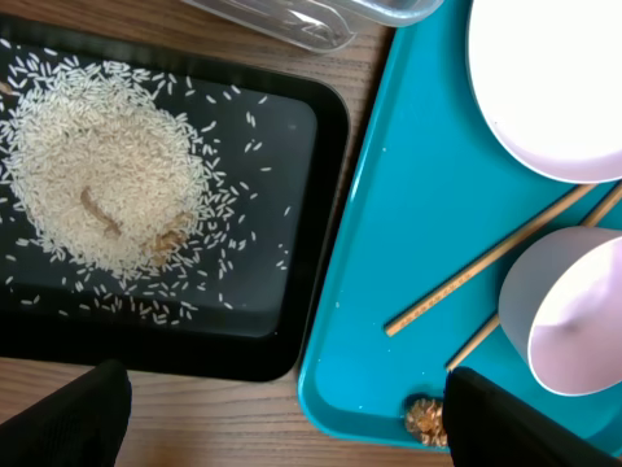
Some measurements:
[INFO] the white cup @ (596, 284) L/R: right
